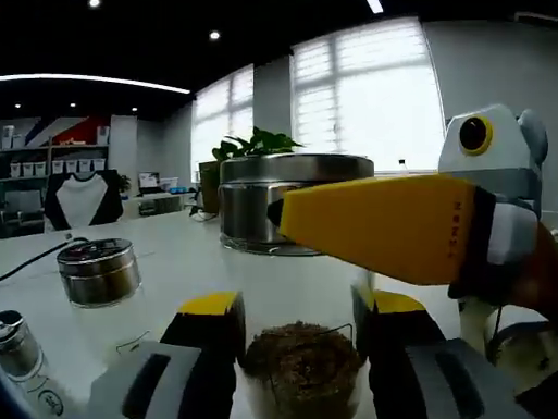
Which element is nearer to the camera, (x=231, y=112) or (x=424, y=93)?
(x=424, y=93)

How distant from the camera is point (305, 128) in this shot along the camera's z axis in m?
2.56

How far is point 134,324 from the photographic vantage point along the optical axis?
0.318 feet

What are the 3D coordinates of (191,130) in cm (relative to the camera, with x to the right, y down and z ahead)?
(-169.3, -147.1, 396.6)

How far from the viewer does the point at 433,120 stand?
5.504 feet

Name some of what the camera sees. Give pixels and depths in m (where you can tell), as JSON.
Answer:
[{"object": "seasoning", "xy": [305, 353], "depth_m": 0.076}, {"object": "squat jar", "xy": [100, 273]}, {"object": "white table", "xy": [165, 260], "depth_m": 0.434}, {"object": "small shaker", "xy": [15, 339]}]

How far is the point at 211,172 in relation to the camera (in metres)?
1.02

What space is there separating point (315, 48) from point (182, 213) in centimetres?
247.7

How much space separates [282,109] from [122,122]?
3.82 meters

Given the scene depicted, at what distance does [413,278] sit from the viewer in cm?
4.4

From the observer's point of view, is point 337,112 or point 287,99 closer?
point 337,112

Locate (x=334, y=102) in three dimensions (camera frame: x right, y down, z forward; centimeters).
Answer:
(59.6, -117.4, 227.6)

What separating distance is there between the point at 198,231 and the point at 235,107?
9.927 feet

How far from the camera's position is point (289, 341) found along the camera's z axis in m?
0.08

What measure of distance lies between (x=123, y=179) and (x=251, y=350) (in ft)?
10.80

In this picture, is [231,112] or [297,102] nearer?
[297,102]

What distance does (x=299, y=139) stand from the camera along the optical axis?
261.9cm

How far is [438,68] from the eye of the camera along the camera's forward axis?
147.5 centimetres
